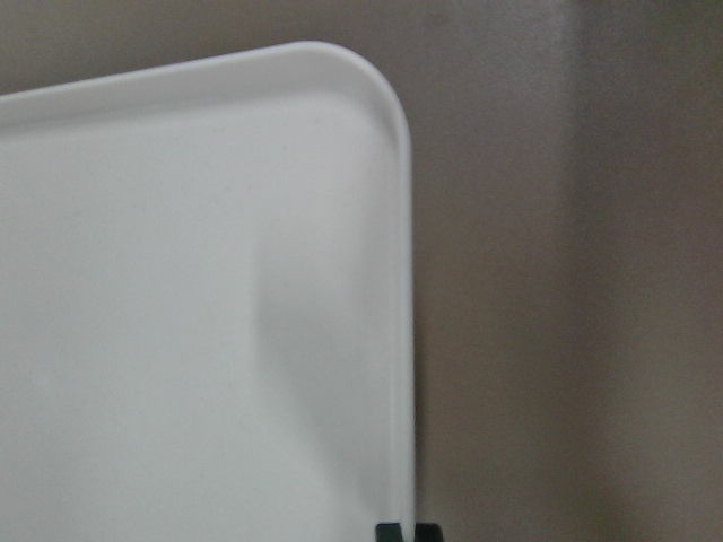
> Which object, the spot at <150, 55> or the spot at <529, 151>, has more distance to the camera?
the spot at <150, 55>
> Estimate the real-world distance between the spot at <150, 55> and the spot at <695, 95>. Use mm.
293 millimetres
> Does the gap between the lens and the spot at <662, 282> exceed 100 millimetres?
yes
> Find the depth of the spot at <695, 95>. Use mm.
236 millimetres
